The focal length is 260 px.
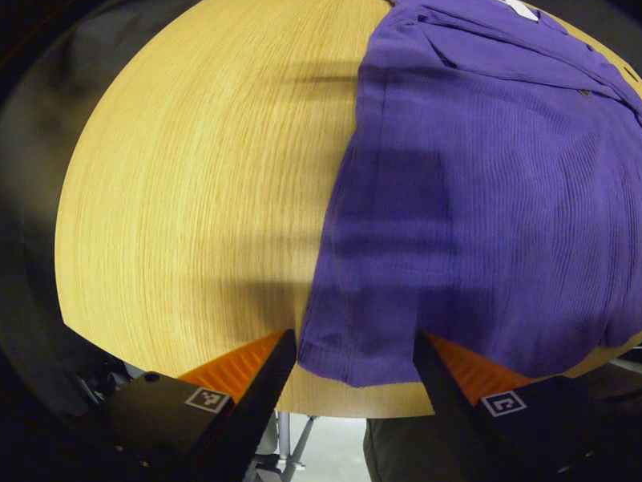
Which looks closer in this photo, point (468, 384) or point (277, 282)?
point (468, 384)

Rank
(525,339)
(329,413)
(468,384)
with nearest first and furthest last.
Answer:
(468,384) < (525,339) < (329,413)

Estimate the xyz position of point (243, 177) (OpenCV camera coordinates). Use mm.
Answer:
(-47, -41, 142)

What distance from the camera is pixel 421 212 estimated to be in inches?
4.87

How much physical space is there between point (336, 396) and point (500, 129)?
216mm

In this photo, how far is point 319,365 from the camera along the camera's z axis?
133 mm

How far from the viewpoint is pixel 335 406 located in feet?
0.438

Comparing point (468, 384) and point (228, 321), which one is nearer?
point (468, 384)

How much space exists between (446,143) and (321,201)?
0.262 feet

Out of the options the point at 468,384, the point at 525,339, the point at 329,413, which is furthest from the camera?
the point at 329,413

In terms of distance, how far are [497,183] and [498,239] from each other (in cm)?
3.7

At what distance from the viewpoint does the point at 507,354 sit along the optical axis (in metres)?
0.108

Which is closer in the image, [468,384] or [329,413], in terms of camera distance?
[468,384]

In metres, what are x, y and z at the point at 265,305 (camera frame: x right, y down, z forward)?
(-0.032, 0.042, 0.140)

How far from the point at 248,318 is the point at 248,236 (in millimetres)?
54

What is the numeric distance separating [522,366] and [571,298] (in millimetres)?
59

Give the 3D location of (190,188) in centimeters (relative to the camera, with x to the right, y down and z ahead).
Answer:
(-8.6, -3.8, 14.8)

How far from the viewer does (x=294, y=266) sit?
138mm

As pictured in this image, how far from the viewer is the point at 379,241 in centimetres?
12.7

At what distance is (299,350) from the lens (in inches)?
5.40

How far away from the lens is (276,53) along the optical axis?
14.7 cm

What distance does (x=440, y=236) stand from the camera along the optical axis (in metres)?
0.121

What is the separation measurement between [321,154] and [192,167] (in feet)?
0.283
